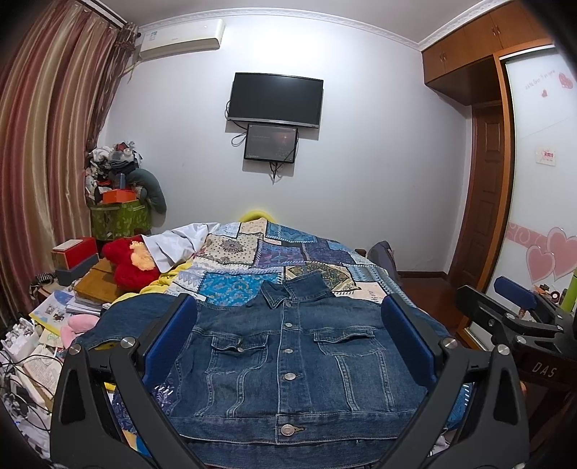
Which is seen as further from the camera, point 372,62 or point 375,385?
point 372,62

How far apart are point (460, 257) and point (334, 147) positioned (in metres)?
1.750

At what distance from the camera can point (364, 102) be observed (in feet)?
5.308

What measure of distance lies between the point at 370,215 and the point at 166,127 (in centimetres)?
198.7

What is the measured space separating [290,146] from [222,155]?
0.561m

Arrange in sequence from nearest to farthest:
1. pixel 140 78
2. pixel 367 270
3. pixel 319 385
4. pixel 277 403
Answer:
pixel 277 403, pixel 319 385, pixel 367 270, pixel 140 78

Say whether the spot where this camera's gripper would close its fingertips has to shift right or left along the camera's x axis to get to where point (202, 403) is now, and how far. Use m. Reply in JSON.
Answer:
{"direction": "left", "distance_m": 0.137}

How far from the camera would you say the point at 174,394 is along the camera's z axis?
0.270 m

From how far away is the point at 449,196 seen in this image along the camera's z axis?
6.156 feet

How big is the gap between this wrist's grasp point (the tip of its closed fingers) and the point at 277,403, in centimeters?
21.4

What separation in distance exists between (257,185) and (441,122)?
6.504 feet

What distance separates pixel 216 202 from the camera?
1.797 meters

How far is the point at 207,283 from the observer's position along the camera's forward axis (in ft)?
2.140

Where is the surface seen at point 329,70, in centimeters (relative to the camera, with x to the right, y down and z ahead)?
(34.7, -140.5, 152.4)

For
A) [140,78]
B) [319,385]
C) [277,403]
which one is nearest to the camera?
[277,403]

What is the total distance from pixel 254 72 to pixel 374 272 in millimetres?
1776

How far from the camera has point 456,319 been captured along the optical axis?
1338 millimetres

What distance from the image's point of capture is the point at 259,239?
3.325 feet

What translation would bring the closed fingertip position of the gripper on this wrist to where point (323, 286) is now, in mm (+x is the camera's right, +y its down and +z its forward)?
(100, 123, 493)

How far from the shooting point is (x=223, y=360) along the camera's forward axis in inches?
15.24

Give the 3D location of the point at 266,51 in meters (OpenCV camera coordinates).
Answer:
(-0.198, -1.576, 1.449)

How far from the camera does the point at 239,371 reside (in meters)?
0.329

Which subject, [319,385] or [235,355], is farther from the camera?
[235,355]

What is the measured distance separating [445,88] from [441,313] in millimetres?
2152

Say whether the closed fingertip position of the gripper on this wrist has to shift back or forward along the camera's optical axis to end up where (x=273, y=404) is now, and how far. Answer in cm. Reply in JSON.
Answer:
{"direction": "forward", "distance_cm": 9.8}

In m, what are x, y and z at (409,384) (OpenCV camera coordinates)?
(0.188, 0.235, 0.246)
